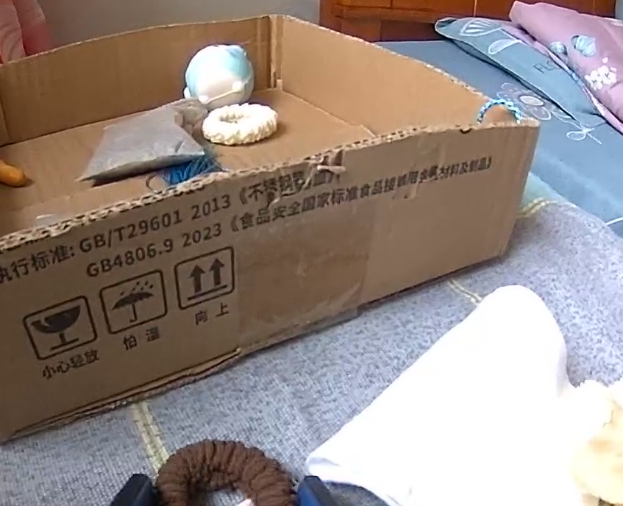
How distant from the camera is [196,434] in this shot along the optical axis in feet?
0.575

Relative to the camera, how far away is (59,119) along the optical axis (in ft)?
1.149

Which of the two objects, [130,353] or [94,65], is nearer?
[130,353]

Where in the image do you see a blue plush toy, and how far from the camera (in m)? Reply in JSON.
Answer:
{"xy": [219, 72], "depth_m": 0.354}

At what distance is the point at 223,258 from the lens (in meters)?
0.175

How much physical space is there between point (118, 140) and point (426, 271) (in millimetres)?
178

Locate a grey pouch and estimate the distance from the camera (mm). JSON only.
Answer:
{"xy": [145, 147], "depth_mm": 279}

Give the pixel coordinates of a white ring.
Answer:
(239, 126)

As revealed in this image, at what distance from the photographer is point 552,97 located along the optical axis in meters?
0.929

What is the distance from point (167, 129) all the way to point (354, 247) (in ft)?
0.454

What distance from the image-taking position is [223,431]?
17.9 centimetres

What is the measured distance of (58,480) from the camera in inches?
6.07

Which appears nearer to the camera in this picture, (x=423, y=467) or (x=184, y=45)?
(x=423, y=467)

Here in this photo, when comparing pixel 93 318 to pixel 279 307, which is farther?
pixel 279 307

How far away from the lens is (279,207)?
17.7 cm

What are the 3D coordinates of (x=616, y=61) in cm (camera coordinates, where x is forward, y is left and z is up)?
(89.6, -59.1, 39.2)

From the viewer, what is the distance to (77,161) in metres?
0.310

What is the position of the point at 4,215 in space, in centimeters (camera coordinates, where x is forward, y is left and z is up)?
(25.4, 15.7, 2.5)

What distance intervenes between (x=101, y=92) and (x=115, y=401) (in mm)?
258

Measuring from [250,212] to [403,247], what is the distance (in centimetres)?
7.8
